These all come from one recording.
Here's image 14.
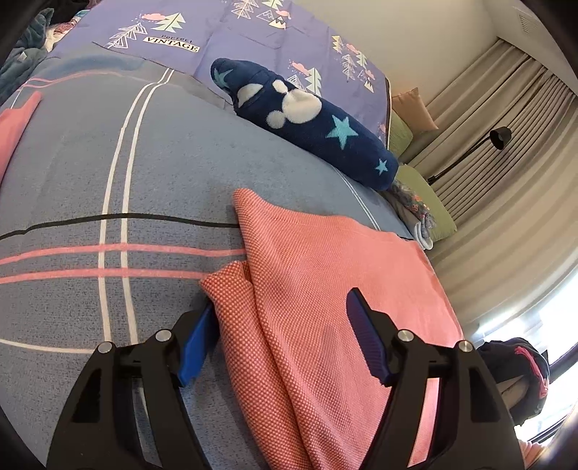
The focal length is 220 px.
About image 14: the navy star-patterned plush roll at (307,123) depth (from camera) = 304 millimetres
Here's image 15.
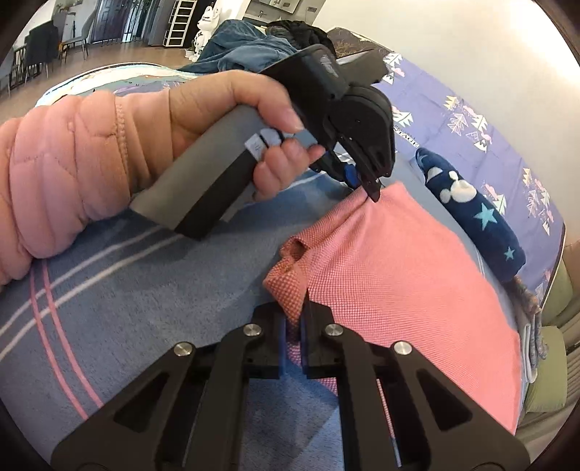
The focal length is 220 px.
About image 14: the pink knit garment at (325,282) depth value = 146 millimetres
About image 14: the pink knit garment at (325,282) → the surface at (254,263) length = 54 millimetres
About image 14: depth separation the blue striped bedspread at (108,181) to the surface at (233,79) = 154 millimetres
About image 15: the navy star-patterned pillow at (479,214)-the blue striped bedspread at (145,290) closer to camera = The blue striped bedspread
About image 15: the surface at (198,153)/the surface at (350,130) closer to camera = The surface at (198,153)
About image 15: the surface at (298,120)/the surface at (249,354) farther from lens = The surface at (298,120)
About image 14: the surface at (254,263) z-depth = 118 millimetres
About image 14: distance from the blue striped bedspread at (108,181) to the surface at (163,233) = 57 millimetres
